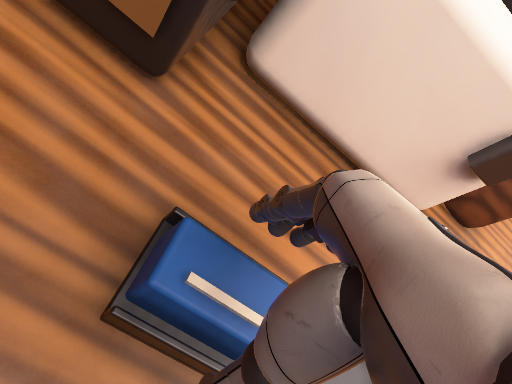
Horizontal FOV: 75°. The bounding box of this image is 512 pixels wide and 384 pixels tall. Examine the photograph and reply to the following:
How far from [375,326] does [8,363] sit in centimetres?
19.8

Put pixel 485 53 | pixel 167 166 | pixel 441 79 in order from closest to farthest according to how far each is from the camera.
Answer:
pixel 167 166, pixel 485 53, pixel 441 79

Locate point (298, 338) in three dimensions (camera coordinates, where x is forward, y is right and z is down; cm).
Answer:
(9.7, 1.2, 4.2)

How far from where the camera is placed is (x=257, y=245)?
311mm

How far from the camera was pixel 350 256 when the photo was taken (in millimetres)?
102

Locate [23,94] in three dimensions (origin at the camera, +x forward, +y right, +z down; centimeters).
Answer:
(24.3, -16.8, -7.0)

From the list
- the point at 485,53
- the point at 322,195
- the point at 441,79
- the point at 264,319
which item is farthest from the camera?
the point at 441,79

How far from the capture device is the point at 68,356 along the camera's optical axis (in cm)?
19.6

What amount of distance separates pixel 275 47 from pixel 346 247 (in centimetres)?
31.5

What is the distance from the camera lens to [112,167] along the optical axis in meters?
0.259

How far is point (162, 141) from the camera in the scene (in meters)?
0.297

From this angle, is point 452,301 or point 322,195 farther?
point 322,195

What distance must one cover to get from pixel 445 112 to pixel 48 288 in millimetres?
391

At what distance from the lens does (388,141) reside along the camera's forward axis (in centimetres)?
40.6

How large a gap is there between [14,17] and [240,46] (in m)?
0.241

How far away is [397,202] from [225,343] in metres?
0.161

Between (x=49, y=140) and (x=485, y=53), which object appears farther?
(x=485, y=53)

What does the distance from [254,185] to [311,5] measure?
7.21 inches

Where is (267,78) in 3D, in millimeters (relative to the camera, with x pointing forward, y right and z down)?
(398, 14, -134)

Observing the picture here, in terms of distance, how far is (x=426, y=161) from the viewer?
410mm

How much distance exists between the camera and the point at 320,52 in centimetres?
35.5

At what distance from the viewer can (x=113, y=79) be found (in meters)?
0.293

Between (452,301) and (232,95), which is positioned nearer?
(452,301)
